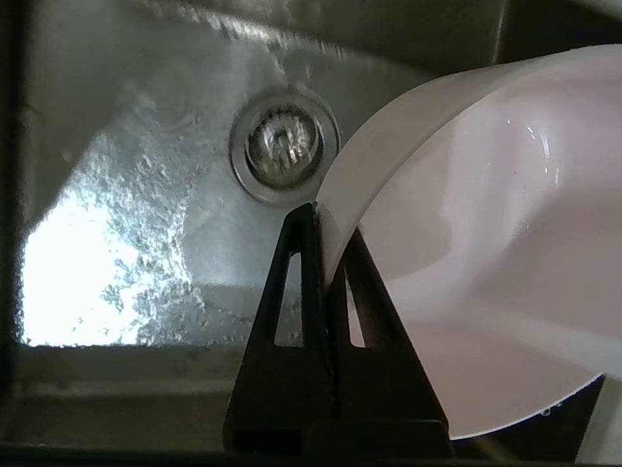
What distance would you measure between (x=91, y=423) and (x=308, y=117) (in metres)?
0.370

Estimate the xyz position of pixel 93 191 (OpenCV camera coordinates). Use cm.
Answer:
(-20.1, -4.0, 37.4)

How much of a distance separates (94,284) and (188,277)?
9.1 cm

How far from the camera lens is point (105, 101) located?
362 mm

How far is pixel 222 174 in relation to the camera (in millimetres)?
421

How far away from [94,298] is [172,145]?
0.552 feet

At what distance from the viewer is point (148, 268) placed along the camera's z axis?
0.410 m

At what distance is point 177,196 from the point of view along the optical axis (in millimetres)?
407

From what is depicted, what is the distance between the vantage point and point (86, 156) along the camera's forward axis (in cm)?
36.4

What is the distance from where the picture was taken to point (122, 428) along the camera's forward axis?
0.381 meters

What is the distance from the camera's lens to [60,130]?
35.1 cm

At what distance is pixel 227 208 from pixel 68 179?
0.151 m

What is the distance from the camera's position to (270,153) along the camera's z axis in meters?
0.437

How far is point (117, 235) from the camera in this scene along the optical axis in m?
0.391

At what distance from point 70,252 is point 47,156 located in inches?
3.53

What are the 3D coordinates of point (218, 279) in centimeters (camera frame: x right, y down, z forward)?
(-9.9, 4.9, 44.3)

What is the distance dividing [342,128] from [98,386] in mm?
373

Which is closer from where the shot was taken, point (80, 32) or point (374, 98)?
point (80, 32)

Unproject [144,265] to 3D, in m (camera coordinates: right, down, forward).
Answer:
(-0.166, 0.032, 0.408)
